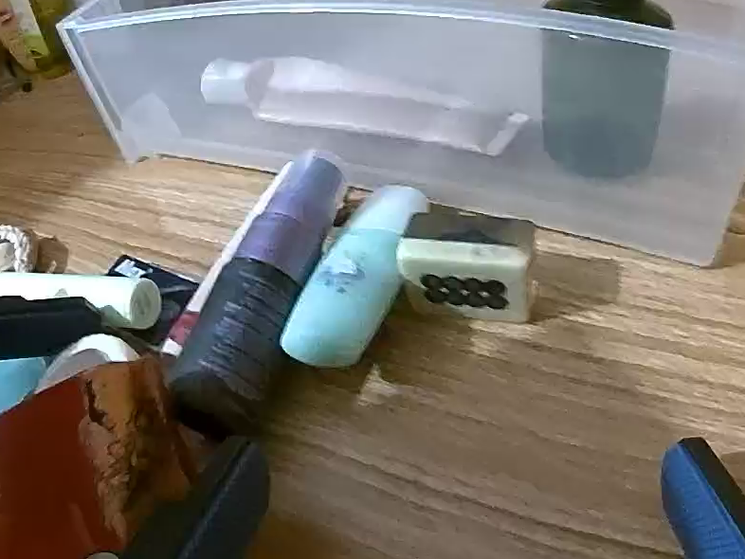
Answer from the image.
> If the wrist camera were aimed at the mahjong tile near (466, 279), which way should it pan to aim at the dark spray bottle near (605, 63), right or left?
Right
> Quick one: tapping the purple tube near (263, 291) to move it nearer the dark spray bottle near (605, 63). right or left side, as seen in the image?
Left
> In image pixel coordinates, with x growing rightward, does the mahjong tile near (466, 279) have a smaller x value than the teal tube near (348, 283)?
No
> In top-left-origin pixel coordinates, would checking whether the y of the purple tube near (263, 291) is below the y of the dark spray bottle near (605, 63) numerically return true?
No
